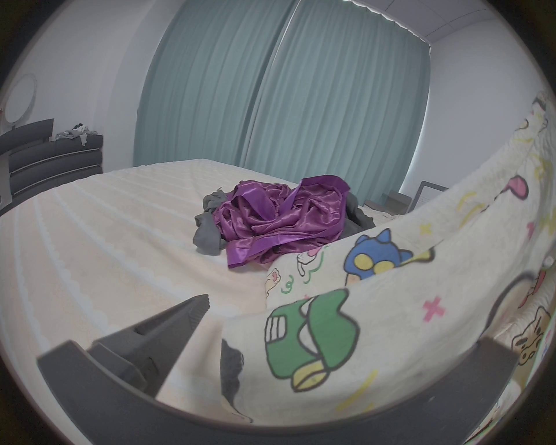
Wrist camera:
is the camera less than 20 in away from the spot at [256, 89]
no
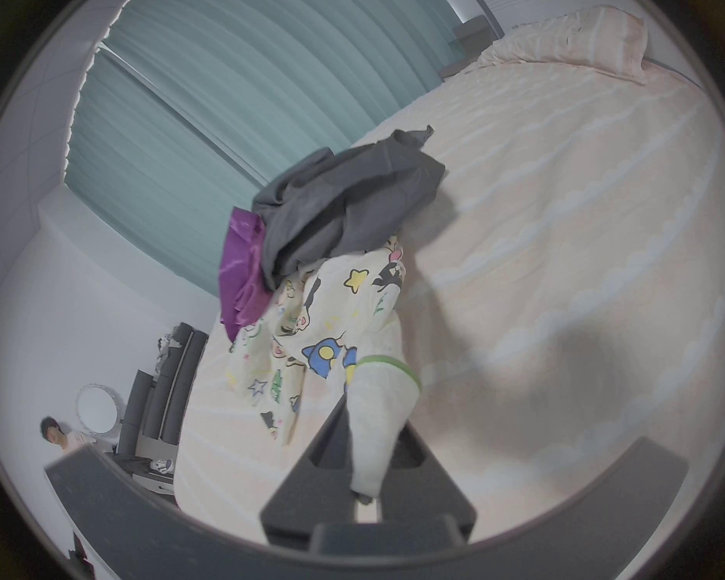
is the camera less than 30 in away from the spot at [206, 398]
yes
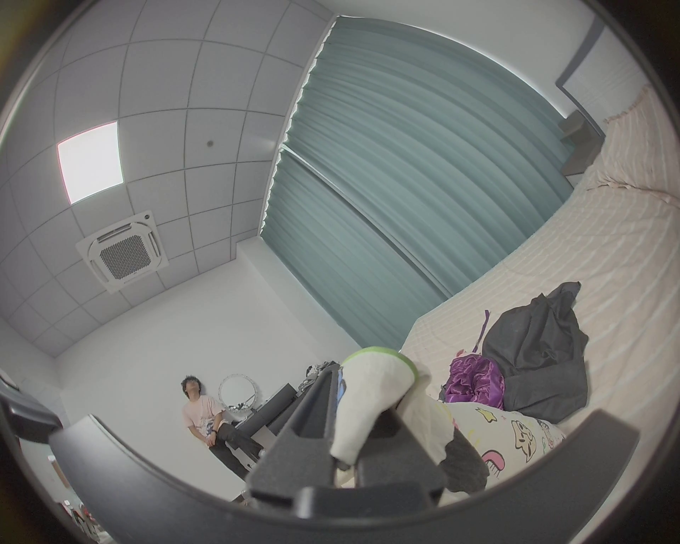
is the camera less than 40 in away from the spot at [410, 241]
no
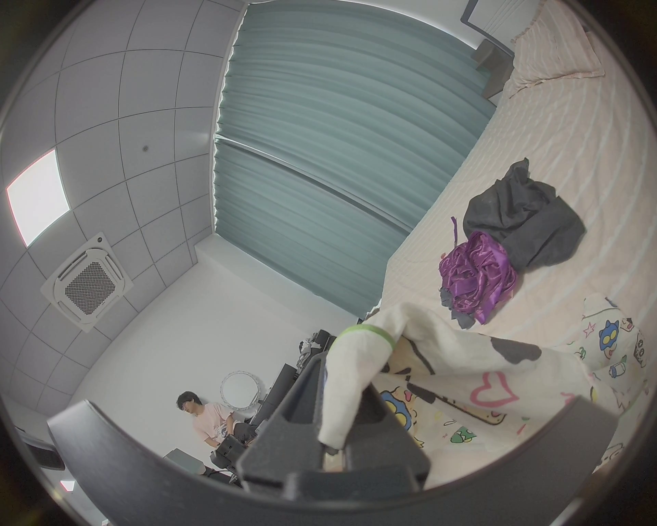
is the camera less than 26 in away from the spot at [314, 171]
no
